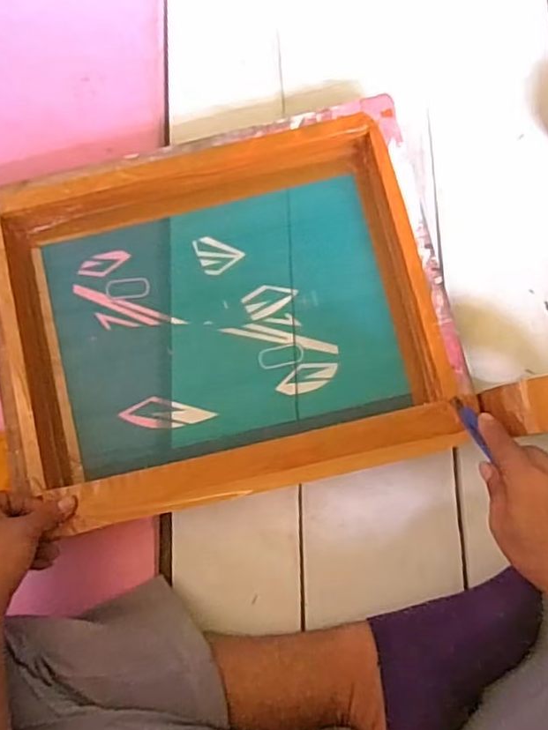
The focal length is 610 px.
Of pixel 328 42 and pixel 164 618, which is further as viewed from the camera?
pixel 328 42

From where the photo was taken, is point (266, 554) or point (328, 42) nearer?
point (266, 554)

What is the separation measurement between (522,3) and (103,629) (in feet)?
2.578

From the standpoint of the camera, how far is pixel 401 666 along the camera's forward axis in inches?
20.80

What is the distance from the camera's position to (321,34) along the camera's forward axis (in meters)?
0.709

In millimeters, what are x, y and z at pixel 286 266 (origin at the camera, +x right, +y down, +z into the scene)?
(13, -105, 667)

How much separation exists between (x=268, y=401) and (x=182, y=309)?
0.137 m

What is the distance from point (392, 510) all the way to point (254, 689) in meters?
0.214

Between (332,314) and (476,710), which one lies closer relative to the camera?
(476,710)

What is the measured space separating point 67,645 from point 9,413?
233 millimetres

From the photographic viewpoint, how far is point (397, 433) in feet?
1.979

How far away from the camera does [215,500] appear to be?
2.017 feet

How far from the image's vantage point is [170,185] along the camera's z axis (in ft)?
2.162

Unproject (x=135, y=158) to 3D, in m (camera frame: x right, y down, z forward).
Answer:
(-0.145, -0.215, 0.651)

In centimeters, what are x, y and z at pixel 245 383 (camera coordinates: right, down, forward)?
(-3.0, 2.0, 64.7)

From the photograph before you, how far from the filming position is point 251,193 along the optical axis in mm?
666

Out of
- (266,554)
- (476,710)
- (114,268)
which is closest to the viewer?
(476,710)

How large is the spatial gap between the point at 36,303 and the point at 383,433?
392 mm

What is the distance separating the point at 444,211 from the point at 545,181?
0.110 metres

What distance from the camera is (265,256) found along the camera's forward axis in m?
0.669

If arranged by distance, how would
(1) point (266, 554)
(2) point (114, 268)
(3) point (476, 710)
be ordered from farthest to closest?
(2) point (114, 268)
(1) point (266, 554)
(3) point (476, 710)

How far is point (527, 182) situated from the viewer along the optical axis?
67.3 cm

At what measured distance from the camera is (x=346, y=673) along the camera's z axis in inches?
20.66
